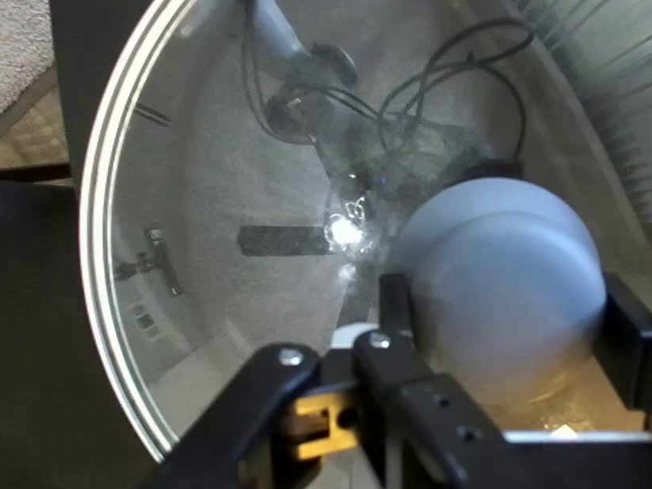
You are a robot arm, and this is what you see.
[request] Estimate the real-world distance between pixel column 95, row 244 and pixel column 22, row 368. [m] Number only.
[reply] 0.513
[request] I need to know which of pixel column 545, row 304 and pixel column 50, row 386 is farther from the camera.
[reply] pixel column 50, row 386
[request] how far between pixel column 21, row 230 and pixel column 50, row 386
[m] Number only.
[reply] 0.164
